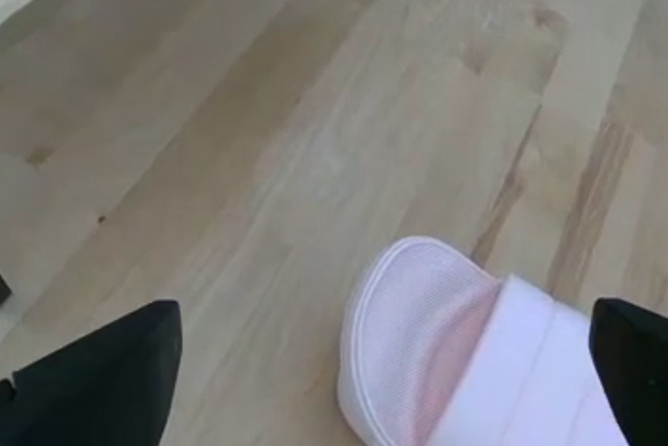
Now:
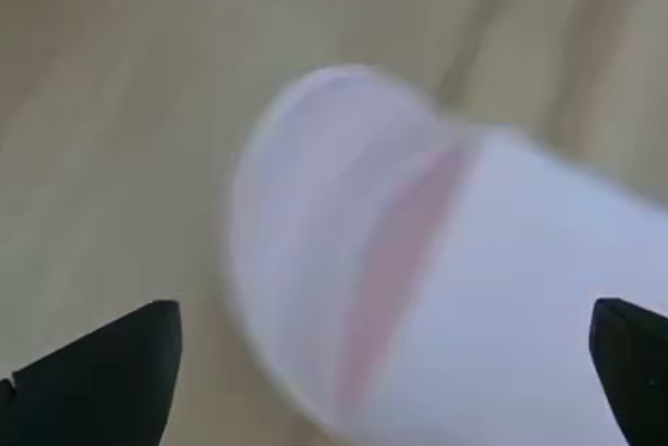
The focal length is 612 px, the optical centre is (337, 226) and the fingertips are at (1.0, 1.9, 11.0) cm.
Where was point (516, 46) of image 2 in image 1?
[530, 220]
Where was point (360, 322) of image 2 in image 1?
[425, 405]
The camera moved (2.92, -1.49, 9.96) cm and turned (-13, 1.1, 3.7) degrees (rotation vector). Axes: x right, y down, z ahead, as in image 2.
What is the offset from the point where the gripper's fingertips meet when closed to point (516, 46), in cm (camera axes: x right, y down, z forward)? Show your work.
Same point in image 1: (530, 220)
Lens distortion: small, but there's too little parallax to triangulate reliably
Depth by eye ≈ 27.6 cm
Right of the camera = (x - centre x) · depth / focal length = (516 - 337) · 27.6 / 612 = 8.1 cm
Down from the camera = (y - centre y) · depth / focal length = (46 - 226) · 27.6 / 612 = -8.1 cm
From the fingertips = (right, down, depth) - fingertips = (8.1, -8.1, 27.6) - (1.0, 1.9, 11.0) = (7.1, -10.0, 16.6) cm
Between the fingers? no
